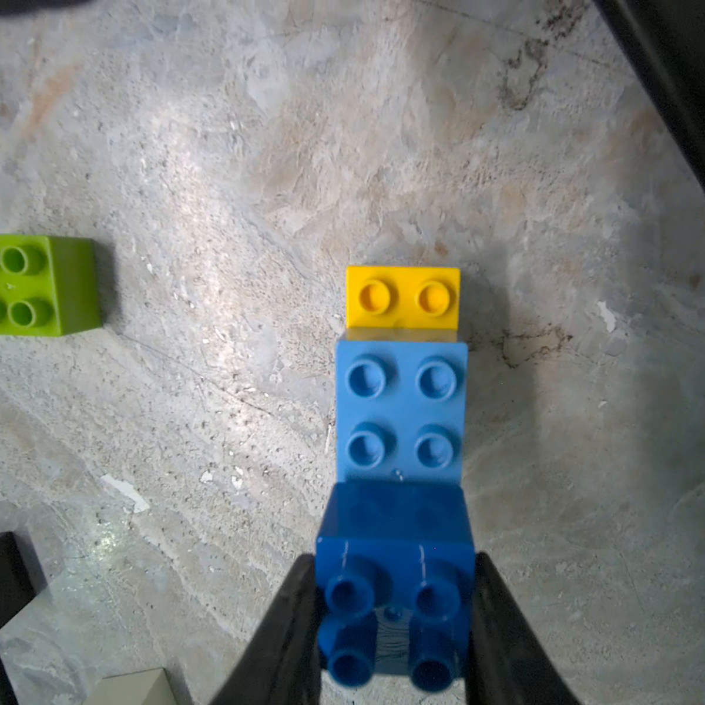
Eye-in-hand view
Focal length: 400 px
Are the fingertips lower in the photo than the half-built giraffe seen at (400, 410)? Yes.
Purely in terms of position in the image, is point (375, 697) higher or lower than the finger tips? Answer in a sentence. Point (375, 697) is lower in the image.
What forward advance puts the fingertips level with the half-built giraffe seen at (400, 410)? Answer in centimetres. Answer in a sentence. Counting only the direction the gripper points, the half-built giraffe seen at (400, 410) is ahead of the jaw tips by 1.5 cm.
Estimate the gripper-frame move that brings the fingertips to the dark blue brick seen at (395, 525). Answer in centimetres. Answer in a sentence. The three-part move needed to put the fingertips on the dark blue brick seen at (395, 525) is 0.1 cm to the right, 2.3 cm up and 0.6 cm back.
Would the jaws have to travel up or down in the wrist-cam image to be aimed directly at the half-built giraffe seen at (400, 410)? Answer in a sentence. The gripper, to aim squarely at the half-built giraffe seen at (400, 410), must move in the image up.
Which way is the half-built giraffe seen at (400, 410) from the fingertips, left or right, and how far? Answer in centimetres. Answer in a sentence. Lining my fingers up with the half-built giraffe seen at (400, 410) takes a sideways move of 0.3 cm to the right.
